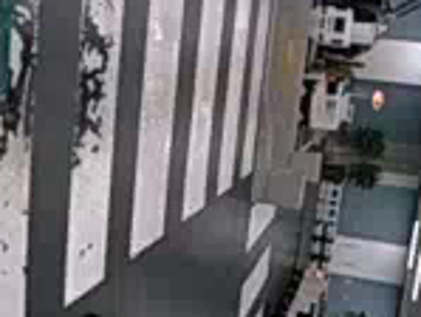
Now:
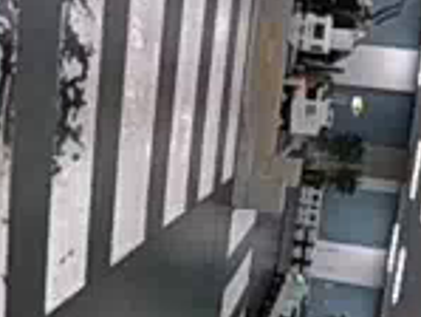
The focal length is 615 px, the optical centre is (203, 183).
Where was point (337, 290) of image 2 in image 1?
[357, 286]
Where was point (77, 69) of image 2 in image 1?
[97, 61]
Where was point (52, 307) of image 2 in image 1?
[71, 299]
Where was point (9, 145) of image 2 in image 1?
[30, 136]
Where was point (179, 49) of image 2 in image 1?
[198, 44]
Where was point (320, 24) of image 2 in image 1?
[341, 17]
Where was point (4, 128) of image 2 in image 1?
[24, 119]
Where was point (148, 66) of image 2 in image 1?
[168, 60]
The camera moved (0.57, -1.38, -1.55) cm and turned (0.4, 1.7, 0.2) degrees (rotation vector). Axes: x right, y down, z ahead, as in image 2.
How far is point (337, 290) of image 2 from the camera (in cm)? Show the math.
In image 1: (357, 286)
Lens distortion: small
Corrected for the turn = (357, 286) rotated by (-0.4, -1.7, -0.2) degrees = (338, 289)
Disparity in x = 338 - 337 = 1 px, too small to triangulate
Depth by eye ≈ 1477.4 cm
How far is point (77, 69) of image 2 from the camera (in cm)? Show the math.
In image 1: (97, 61)
Lens distortion: small
Corrected for the turn = (97, 61) rotated by (-0.4, -1.7, -0.2) degrees = (78, 65)
Disparity in y = 65 - 69 = -4 px, too small to triangulate
Depth by eye ≈ 264.5 cm
